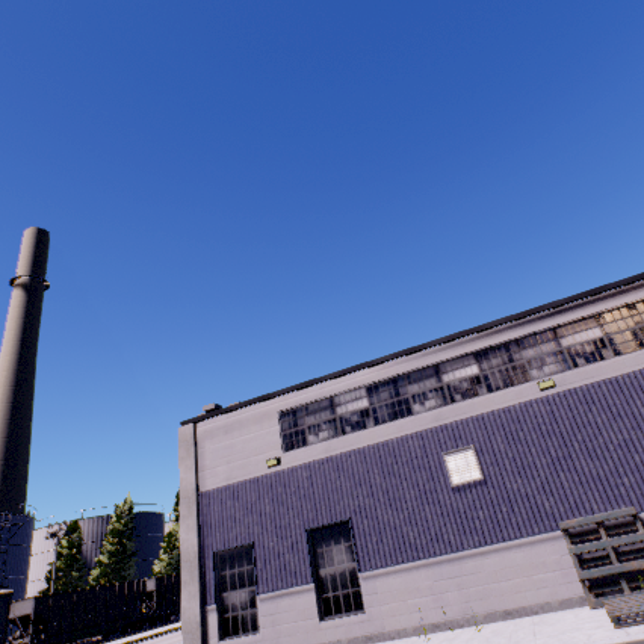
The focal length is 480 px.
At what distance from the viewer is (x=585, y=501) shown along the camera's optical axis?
43.6 ft

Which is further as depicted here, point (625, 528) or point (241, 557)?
point (241, 557)

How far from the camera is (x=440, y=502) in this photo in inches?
583

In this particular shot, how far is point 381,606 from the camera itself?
14.6m

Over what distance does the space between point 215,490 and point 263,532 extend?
246cm

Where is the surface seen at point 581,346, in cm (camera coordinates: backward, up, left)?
(-1465, -77, -806)

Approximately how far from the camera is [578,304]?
49.0 feet

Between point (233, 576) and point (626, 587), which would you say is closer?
point (626, 587)

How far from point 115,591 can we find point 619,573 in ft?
155

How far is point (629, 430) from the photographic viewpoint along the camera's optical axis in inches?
525

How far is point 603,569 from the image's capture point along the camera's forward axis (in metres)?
12.3

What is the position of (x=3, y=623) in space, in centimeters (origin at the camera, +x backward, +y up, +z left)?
(-3803, -2142, 2258)

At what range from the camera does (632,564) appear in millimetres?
12040

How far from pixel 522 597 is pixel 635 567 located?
296 cm

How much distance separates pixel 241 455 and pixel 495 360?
956cm

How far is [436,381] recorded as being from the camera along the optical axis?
16186 mm

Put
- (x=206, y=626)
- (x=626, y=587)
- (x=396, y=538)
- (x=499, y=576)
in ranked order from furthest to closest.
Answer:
(x=206, y=626), (x=396, y=538), (x=499, y=576), (x=626, y=587)

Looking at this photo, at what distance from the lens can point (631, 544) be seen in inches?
495

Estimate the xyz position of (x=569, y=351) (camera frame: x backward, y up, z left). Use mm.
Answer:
(-14749, -913, -7721)

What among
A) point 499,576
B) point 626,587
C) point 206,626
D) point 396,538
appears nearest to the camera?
point 626,587

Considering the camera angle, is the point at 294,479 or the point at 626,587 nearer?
the point at 626,587

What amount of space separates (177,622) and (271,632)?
45.0 m

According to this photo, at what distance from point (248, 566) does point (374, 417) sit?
20.7 ft
